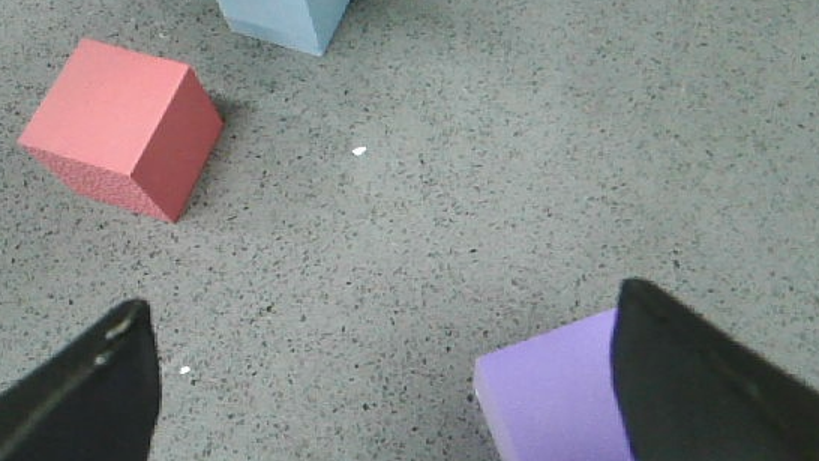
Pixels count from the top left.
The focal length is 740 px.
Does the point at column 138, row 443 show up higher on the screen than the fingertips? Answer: no
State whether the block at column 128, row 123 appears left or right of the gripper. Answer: left
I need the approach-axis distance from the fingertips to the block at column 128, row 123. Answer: 226 millimeters
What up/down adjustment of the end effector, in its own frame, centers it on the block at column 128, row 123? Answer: down by 41 millimeters
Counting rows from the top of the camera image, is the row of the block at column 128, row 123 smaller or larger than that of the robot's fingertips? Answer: smaller
